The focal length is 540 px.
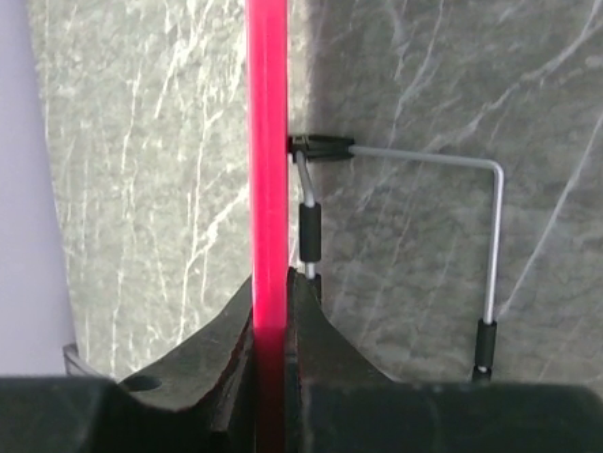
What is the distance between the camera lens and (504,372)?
11.94 inches

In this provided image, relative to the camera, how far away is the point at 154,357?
627 mm

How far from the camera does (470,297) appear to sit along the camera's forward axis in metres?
0.310

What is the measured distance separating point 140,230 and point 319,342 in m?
0.524

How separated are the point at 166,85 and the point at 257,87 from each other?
0.439 meters

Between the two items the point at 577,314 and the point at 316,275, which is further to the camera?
the point at 316,275

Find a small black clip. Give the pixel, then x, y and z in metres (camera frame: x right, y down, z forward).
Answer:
(315, 143), at (0.009, -0.056, 0.360)

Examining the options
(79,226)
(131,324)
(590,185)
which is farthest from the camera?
(79,226)

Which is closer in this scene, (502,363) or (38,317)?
(502,363)

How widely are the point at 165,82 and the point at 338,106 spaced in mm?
214

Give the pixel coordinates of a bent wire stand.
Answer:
(426, 157)

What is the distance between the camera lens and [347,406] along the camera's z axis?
33 millimetres

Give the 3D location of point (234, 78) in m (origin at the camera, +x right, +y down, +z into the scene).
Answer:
(-0.053, -0.117, 0.421)

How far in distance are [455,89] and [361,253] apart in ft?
0.412

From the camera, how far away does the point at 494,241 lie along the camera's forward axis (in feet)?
0.953

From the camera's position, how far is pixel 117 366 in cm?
71.5

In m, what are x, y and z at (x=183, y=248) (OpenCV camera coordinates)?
(-0.117, 0.021, 0.529)

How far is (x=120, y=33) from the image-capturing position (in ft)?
1.752

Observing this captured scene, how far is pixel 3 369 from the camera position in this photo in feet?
2.590
